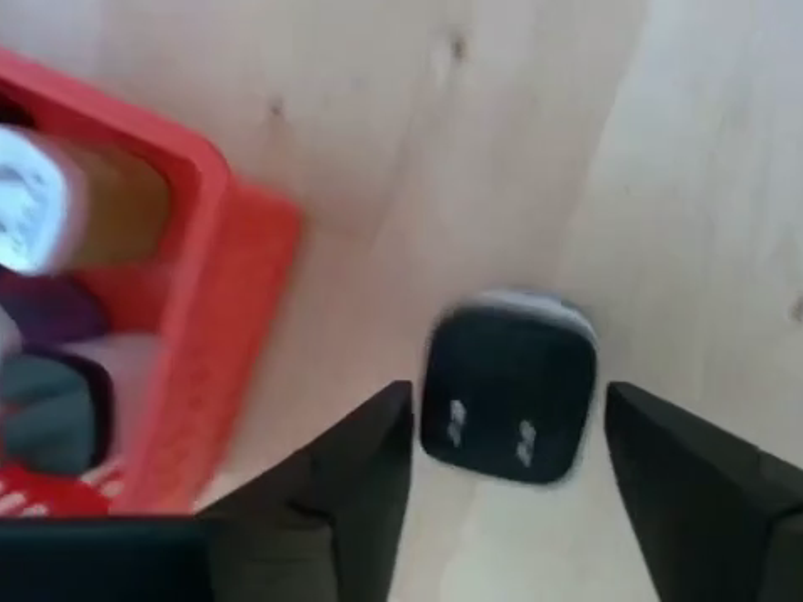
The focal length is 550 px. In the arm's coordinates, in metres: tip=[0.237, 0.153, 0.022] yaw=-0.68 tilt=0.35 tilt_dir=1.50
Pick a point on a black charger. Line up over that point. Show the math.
Black charger: pixel (513, 399)
Spot straight below the gripper: (508, 400)
Offset right in the picture ≈ 0.001 m
Offset up in the picture ≈ 0.002 m
Picture right, in the arm's axes = (cos(yaw), sin(yaw)) = (cos(-0.68), sin(-0.68)) = (0.778, -0.629)
Picture up, in the arm's axes = (-sin(yaw), cos(yaw)) = (0.629, 0.778)
Move = offset right * picture right + offset up * picture up = 0.001 * (0.778, -0.629) + 0.002 * (0.629, 0.778) = (0.002, 0.001) m
Goal = tip + move = (0.237, 0.153) + (0.002, 0.001) = (0.239, 0.154) m
Length of the move = sqrt(0.002^2 + 0.001^2) = 0.002 m
Lined up before moving (within 0.02 m)? 0.002 < 0.02, so yes
